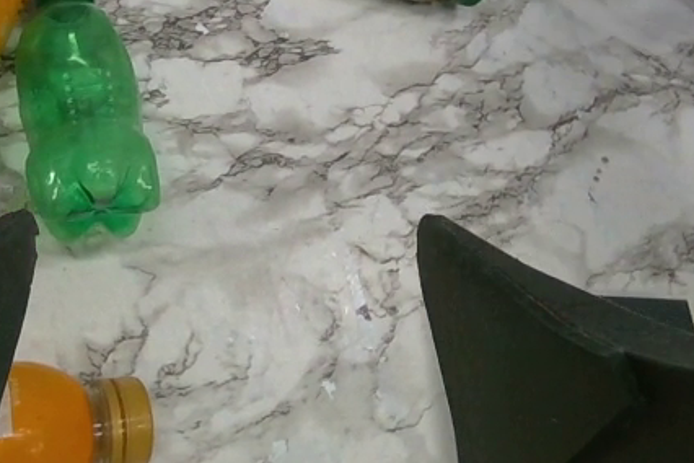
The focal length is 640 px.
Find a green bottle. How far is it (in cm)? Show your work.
Pixel: (92, 171)
Endpoints: (20, 108), (140, 94)
Apparent size = √((140 − 20)² + (108 − 94)²) = 121 px
Physical size ≈ 5.7 cm
Depth = focal length × physical size ÷ apparent size = 640 × 5.7 ÷ 121 = 30.1 cm
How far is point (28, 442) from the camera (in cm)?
23.5
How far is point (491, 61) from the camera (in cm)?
45.8
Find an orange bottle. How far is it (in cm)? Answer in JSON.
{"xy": [62, 432], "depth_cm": 24.5}
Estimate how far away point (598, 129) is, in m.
0.460
